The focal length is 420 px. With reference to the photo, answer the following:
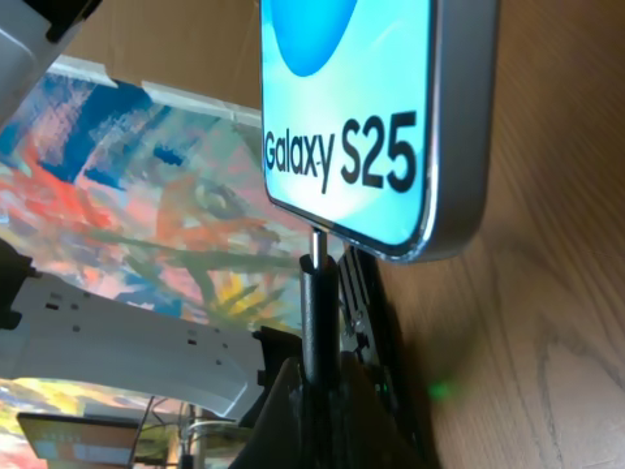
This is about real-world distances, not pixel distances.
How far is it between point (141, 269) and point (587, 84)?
107.4cm

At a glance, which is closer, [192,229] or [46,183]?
[46,183]

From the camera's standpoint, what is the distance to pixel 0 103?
18.9cm

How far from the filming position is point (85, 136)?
2.674 feet

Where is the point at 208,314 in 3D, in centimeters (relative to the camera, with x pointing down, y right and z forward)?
(25.0, -32.4, 132.2)

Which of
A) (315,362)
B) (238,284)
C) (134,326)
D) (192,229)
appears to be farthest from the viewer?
(238,284)

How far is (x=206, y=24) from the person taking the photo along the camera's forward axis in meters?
0.676

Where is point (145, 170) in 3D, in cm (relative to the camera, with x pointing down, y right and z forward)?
(-13.7, -35.4, 88.7)

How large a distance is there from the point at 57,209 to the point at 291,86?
40.67 inches

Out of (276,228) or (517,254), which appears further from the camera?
(276,228)

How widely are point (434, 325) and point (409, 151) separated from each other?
39.2cm

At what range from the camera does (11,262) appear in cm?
30.2

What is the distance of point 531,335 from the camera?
30.7 centimetres

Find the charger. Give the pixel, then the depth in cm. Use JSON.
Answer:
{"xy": [314, 302], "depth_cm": 8.4}

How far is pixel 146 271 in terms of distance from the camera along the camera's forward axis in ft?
3.735

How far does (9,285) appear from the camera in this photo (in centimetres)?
28.9

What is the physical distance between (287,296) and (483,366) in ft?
3.191

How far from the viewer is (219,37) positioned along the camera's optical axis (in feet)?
2.277
